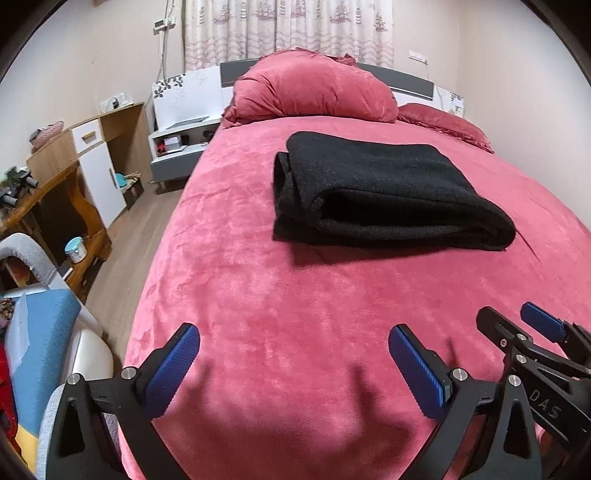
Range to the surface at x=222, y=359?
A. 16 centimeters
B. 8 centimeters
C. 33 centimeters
A. 16 centimeters
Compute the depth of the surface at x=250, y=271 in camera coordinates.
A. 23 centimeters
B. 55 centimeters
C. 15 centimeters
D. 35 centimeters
A. 23 centimeters
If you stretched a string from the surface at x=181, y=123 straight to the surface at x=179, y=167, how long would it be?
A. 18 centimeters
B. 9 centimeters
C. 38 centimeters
C. 38 centimeters
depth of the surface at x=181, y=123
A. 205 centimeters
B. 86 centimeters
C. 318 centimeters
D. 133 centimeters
D. 133 centimeters
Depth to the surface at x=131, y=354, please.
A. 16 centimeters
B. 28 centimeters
A. 16 centimeters
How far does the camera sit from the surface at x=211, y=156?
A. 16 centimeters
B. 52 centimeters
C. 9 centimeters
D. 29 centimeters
B. 52 centimeters
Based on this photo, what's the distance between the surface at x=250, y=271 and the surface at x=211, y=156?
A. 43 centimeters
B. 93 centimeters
A. 43 centimeters
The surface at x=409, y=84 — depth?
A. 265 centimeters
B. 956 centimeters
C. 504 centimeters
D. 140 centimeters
D. 140 centimeters
